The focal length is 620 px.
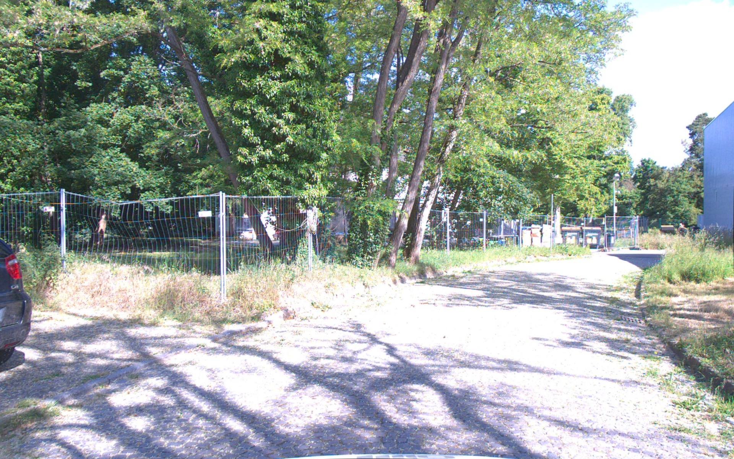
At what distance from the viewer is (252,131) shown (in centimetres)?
1302

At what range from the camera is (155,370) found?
681cm

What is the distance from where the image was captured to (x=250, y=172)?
1351 cm

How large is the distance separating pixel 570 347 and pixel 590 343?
1.52ft

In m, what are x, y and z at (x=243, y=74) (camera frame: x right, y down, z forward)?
(-2.66, -2.96, 12.71)

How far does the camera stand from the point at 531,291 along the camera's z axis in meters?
14.5

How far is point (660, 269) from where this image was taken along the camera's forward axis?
657 inches

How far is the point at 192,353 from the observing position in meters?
7.77

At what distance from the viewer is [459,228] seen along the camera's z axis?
2909cm

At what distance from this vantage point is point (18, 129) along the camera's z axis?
23.8 m

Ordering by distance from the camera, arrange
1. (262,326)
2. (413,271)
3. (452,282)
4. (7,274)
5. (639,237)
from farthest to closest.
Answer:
(639,237), (413,271), (452,282), (262,326), (7,274)

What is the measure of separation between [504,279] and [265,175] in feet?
25.7

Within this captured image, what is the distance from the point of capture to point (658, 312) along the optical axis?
426 inches

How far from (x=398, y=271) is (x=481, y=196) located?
11381 mm

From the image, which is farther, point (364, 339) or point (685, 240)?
point (685, 240)

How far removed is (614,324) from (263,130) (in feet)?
25.5

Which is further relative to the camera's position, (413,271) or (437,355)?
(413,271)

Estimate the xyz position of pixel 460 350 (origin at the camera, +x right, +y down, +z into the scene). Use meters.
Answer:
(1.10, 1.49, 7.71)

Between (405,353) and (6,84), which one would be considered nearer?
(405,353)

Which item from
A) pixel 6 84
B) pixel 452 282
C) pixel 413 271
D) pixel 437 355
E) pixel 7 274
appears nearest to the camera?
pixel 7 274

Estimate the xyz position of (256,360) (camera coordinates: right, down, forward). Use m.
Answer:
(-1.34, 1.47, 7.06)

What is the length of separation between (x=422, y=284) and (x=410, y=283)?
1.66 ft

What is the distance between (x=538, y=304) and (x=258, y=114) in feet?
22.1
